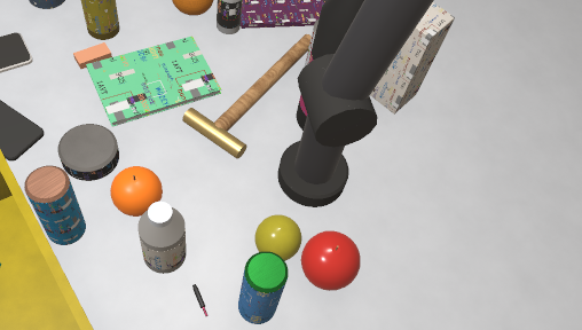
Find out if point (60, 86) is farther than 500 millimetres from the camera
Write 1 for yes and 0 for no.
1
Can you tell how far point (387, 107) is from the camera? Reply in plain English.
Somewhere near 1026 millimetres.
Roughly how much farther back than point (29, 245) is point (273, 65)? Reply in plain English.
Point (273, 65) sits 208 millimetres further back.
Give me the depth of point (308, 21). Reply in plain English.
1101 millimetres from the camera.
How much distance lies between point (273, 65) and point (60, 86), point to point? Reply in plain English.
Roughly 354 millimetres.
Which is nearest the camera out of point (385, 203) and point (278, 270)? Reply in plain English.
Point (278, 270), I think.
